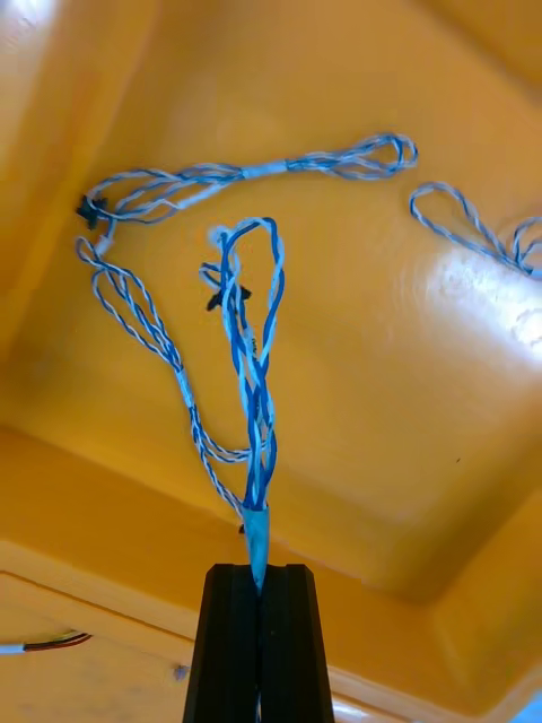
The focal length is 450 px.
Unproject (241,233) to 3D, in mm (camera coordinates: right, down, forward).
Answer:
(-9, -58, 204)

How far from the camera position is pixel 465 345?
232 mm

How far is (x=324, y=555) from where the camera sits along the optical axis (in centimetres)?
27.4

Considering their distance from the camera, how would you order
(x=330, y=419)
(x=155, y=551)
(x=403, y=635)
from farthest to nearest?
(x=403, y=635) > (x=330, y=419) > (x=155, y=551)

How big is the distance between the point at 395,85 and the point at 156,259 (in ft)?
0.425

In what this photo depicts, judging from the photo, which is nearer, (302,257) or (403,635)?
(302,257)

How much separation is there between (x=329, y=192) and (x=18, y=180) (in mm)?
126

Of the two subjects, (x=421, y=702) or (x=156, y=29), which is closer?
(x=156, y=29)

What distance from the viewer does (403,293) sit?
0.220 metres

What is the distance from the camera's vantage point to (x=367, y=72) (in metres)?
0.188

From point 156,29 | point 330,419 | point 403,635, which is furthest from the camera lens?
point 403,635

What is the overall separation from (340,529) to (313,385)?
3.81 inches

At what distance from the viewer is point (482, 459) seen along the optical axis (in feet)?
0.843

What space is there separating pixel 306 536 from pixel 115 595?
0.117 meters

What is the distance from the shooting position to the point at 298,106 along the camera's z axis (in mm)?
191

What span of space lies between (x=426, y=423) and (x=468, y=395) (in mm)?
27

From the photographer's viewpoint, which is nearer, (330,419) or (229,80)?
(229,80)

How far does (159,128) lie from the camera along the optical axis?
19.0 centimetres

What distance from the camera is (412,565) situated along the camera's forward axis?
281 millimetres

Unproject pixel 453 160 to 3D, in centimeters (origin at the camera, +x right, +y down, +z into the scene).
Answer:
(8.7, -9.1, 20.1)

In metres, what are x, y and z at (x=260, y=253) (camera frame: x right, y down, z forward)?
(-0.001, -0.051, 0.210)

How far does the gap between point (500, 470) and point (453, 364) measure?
7.9 cm

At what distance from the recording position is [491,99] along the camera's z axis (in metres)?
0.193
